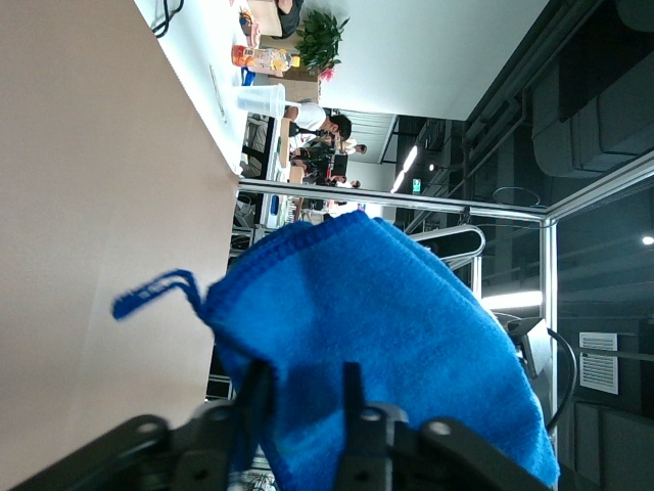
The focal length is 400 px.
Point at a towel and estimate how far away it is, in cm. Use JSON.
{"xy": [388, 317], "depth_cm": 16.7}
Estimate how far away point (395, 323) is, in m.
0.167
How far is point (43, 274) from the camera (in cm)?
51.1
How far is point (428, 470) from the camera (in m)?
0.104
